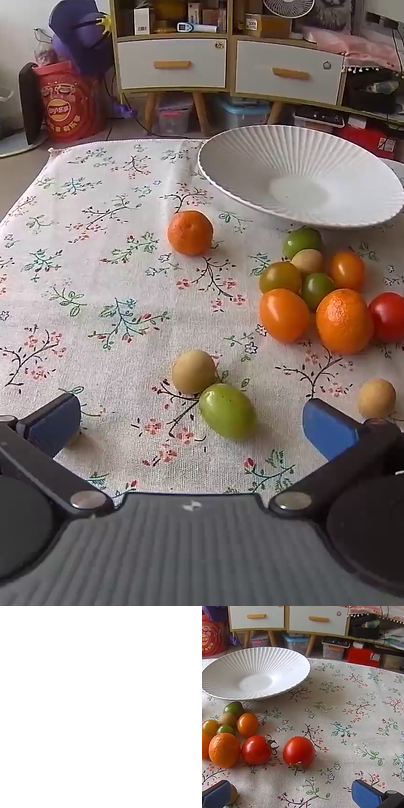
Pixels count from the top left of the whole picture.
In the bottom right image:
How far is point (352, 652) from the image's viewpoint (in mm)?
1182

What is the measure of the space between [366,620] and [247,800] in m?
1.160

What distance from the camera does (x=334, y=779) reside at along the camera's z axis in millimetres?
210

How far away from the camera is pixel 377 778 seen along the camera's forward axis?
0.693ft

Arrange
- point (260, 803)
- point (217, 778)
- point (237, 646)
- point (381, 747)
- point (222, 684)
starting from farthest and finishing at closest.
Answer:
point (237, 646)
point (222, 684)
point (381, 747)
point (217, 778)
point (260, 803)

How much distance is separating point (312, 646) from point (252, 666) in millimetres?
911

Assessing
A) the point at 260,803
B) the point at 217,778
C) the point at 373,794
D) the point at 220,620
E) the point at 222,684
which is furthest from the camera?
the point at 220,620

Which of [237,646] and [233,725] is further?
[237,646]

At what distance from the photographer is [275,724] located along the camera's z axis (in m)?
0.271

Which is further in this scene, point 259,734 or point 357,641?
point 357,641

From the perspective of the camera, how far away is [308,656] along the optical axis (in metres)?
1.261

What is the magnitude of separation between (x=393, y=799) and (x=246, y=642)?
1331 millimetres

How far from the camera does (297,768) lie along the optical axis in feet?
0.671

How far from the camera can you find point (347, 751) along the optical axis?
24.5 centimetres

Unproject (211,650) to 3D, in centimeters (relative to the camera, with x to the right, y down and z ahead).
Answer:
(-67.8, -45.1, 125.1)

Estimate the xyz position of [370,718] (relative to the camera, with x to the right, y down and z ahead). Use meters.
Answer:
(0.113, 0.017, 0.299)

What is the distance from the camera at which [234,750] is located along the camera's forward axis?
0.202 metres

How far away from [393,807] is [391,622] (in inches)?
50.86

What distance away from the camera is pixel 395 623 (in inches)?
41.95

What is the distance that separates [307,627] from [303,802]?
110.7 centimetres

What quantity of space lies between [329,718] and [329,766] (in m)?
0.086

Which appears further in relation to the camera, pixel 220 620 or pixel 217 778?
pixel 220 620

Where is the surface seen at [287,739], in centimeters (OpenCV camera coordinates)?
(-2.1, 4.4, 25.1)
